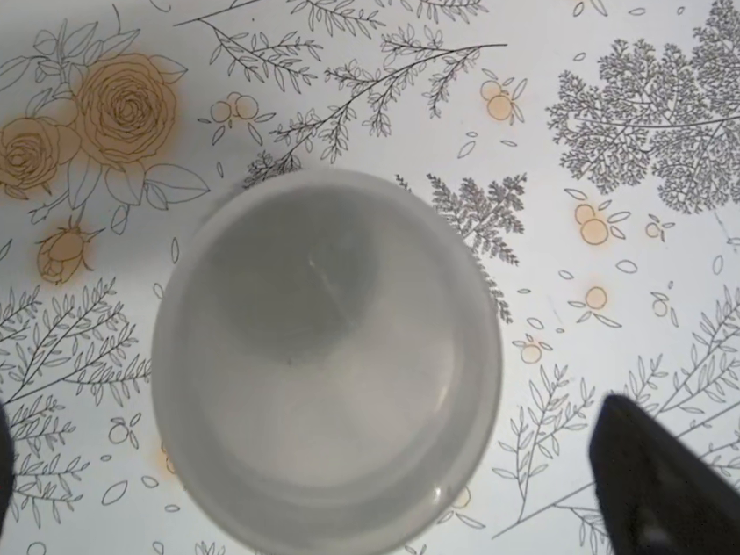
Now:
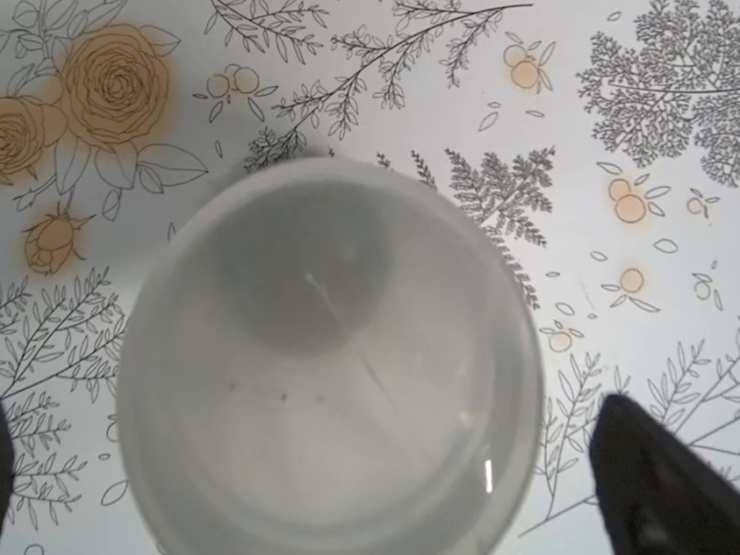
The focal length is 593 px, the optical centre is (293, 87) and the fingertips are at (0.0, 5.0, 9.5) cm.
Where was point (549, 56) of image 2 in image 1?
[521, 91]
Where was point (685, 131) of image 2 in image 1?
[643, 162]
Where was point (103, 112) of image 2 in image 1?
[114, 134]
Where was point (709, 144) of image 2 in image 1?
[665, 174]
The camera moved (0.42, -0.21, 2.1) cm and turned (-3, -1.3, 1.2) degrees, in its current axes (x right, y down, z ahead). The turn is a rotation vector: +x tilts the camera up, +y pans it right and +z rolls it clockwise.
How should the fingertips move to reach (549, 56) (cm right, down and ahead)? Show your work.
In image 1: (521, 91)
Lens distortion: small
Corrected for the turn = (521, 91) rotated by (3, 1.3, -1.2) degrees = (537, 55)
Parallax in x = 537 − 549 = -12 px
Pixels from centre = 537 − 293 = 244 px
Depth = (focal length × move right − pixels from centre × move ahead) / parallax = (593 × 0.42 − 244 × 2.1) / (-12) = (249.06 − 512.4) / (-12) = -263.34 / (-12) = 21.9 cm
Right of the camera = (x − centre x) × depth / focal length = (549 − 293) × 21.9 / 593 = 9.5 cm
Down from the camera = (y − centre y) × depth / focal length = (56 − 87) × 21.9 / 593 = -1.1 cm
Offset = (right, down, depth) − fingertips = (9.5, -1.1, 21.9) − (0.0, 5.0, 9.5) = (9.5, -6.1, 12.4) cm
Between the fingers? no
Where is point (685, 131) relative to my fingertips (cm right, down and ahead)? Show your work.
In image 1: (643, 162)
Lens distortion: small
Corrected for the turn = (643, 162) rotated by (3, 1.3, -1.2) degrees = (661, 124)
Parallax in x = 661 − 685 = -24 px
Pixels from centre = 661 − 293 = 368 px
Depth = (focal length × move right − pixels from centre × move ahead) / parallax = (593 × 0.42 − 368 × 2.1) / (-24) = (249.06 − 772.8) / (-24) = -523.74 / (-24) = 21.8 cm
Right of the camera = (x − centre x) × depth / focal length = (685 − 293) × 21.8 / 593 = 14.4 cm
Down from the camera = (y − centre y) × depth / focal length = (131 − 87) × 21.8 / 593 = 1.6 cm
Offset = (right, down, depth) − fingertips = (14.4, 1.6, 21.8) − (0.0, 5.0, 9.5) = (14.4, -3.4, 12.3) cm
Between the fingers? no
